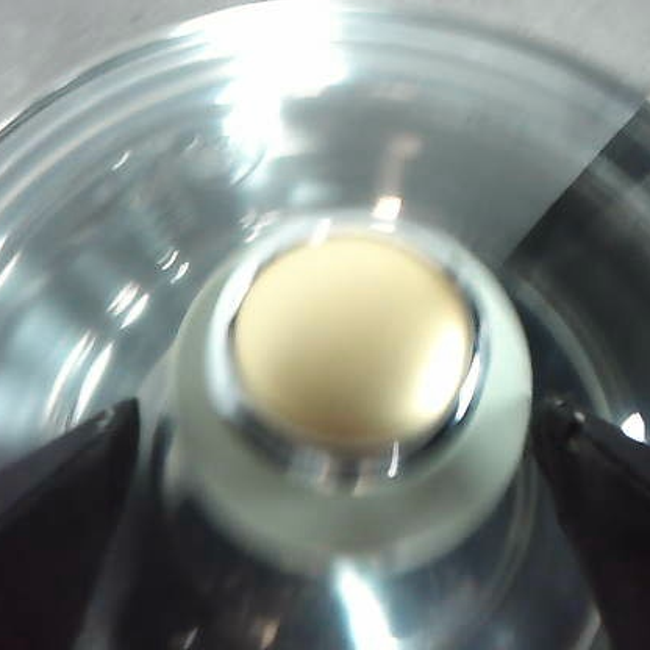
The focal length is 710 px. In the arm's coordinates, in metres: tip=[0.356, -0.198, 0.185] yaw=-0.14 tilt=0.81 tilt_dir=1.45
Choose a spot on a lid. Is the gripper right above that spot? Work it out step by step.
Lid: pixel (514, 189)
Spot straight below the gripper: (341, 419)
Gap right in the image ≈ 0.052 m
Gap up in the image ≈ 0.086 m
Image right, in the arm's axes = (cos(yaw), sin(yaw)) = (cos(-0.14), sin(-0.14)) = (0.990, -0.140)
Image up, in the arm's axes = (-sin(yaw), cos(yaw)) = (0.140, 0.990)
Move = gap right · image right + gap up · image up = 0.052 · (0.990, -0.140) + 0.086 · (0.140, 0.990) = (0.064, 0.078) m
Target = tip + move = (0.356, -0.198) + (0.064, 0.078) = (0.420, -0.120) m
Distance to move = √(0.064² + 0.078²) = 0.101 m
Lined up (within 0.02 m)? 0.101 ≥ 0.02, so no
